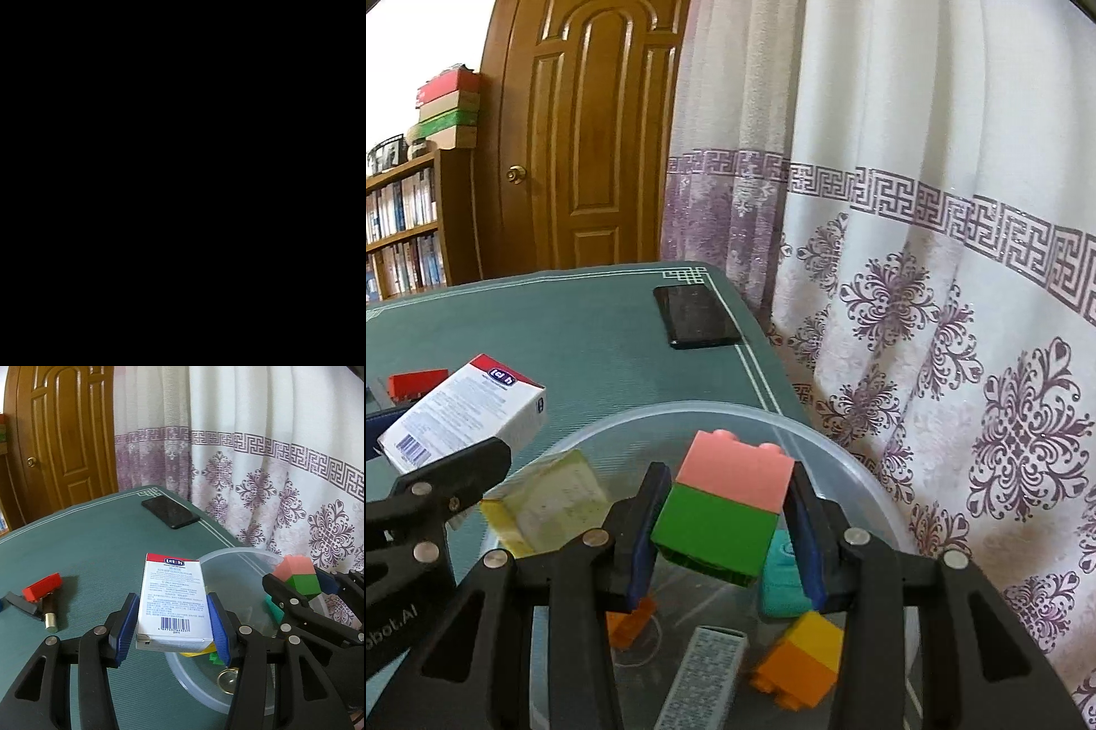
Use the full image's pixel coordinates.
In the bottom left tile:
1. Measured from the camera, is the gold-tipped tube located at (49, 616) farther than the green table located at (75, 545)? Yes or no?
no
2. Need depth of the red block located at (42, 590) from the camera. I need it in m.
about 0.179m
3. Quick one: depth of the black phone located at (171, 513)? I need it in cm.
about 40.5cm
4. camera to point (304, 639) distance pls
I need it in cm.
about 7.0cm
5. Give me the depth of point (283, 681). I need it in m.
about 0.048m
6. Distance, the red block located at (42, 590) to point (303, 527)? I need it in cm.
about 50.2cm
